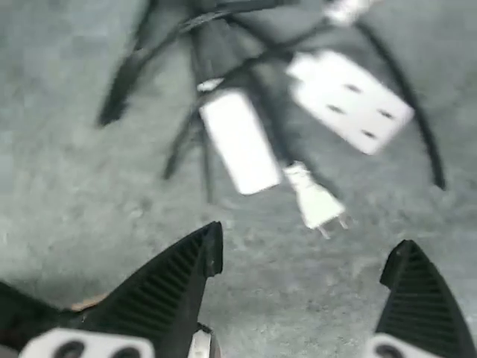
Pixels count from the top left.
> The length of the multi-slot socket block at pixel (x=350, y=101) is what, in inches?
2.9 inches, roughly.
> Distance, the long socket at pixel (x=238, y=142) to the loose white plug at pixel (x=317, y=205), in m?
I'd say 0.065 meters.
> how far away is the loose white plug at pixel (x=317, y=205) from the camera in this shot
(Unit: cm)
About 21.0 centimeters from the camera.
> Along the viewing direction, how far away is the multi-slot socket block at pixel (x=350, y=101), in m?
Maybe 0.183 meters.
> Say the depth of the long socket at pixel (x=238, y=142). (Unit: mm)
The depth is 190 millimeters.
